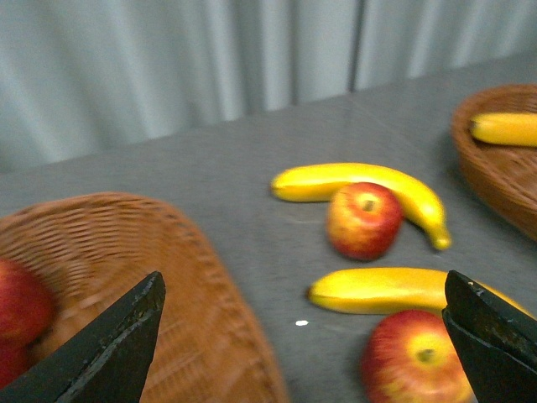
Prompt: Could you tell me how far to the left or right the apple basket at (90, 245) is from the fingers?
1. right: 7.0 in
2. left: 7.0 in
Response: 2. left: 7.0 in

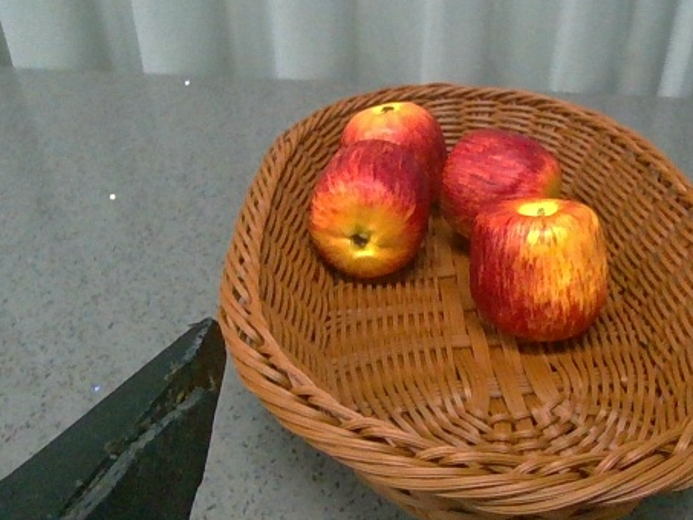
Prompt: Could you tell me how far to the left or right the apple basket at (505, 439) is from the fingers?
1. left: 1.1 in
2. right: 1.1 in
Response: 2. right: 1.1 in

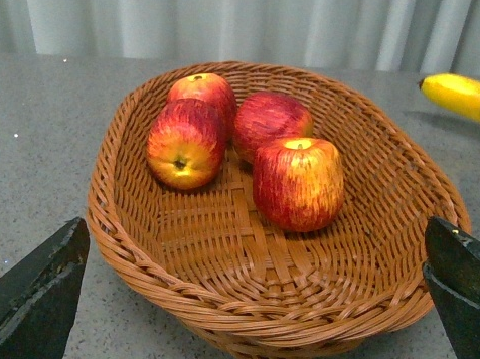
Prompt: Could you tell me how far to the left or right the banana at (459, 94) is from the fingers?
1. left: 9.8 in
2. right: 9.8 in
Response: 2. right: 9.8 in

